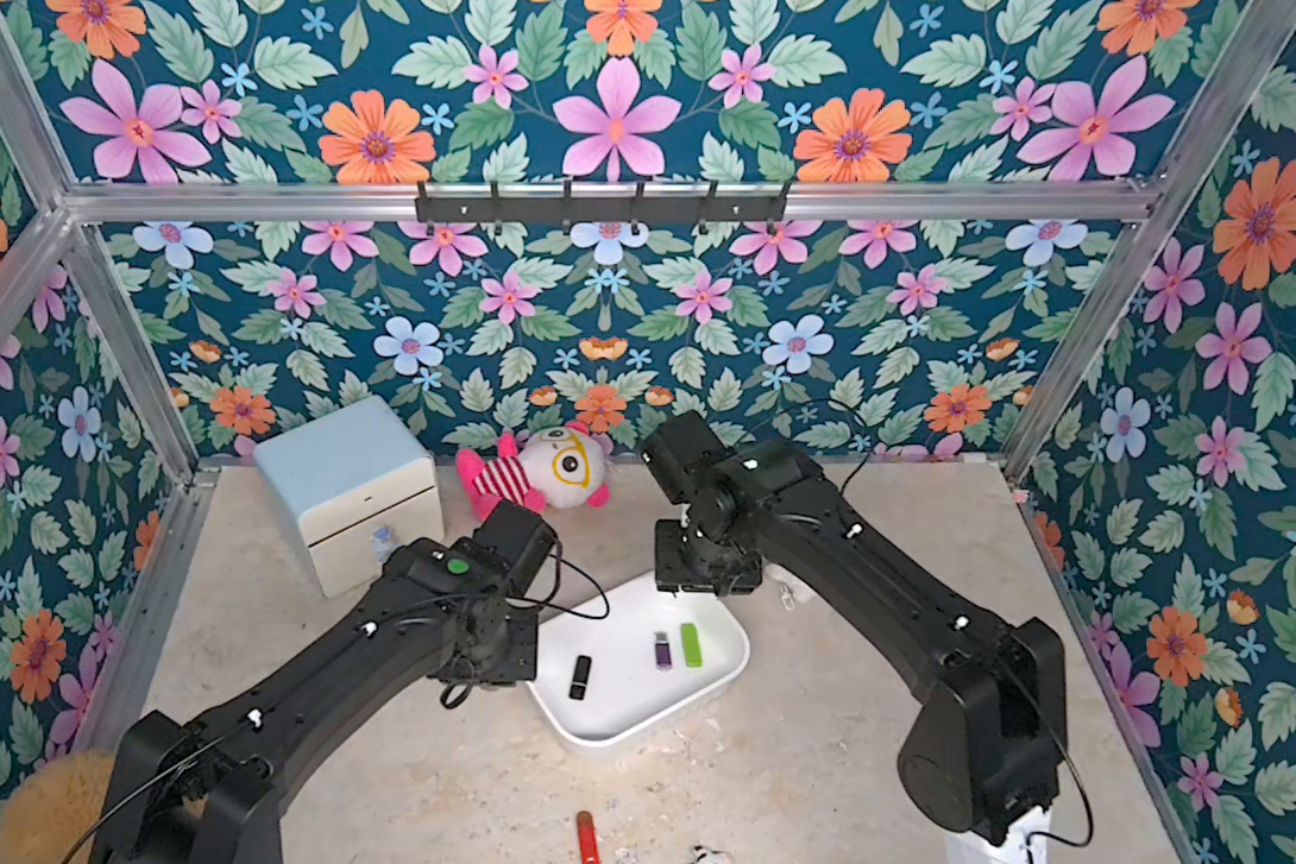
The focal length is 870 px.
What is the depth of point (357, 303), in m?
1.077
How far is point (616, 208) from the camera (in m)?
0.954
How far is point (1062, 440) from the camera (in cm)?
117.2
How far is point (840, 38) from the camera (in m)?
0.836
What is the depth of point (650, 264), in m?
1.034
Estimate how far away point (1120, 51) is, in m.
0.850
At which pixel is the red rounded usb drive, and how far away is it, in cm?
(585, 821), 90.1 cm
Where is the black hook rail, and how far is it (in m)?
(432, 209), 0.941 m
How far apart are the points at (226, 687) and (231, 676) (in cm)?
1.5
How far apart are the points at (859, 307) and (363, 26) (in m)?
0.651
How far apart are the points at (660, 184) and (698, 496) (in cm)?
44.5
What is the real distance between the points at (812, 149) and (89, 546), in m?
0.953
